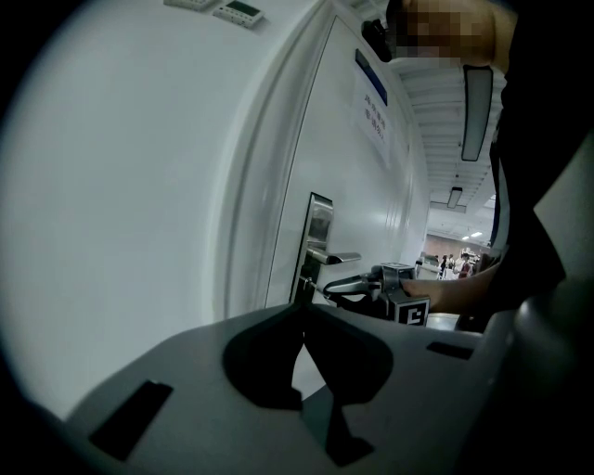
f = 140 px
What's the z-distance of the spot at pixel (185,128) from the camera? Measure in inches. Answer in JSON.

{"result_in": 4.8}

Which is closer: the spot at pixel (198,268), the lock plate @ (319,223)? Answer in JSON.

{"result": "spot at pixel (198,268)"}

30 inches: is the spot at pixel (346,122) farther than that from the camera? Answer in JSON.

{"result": false}

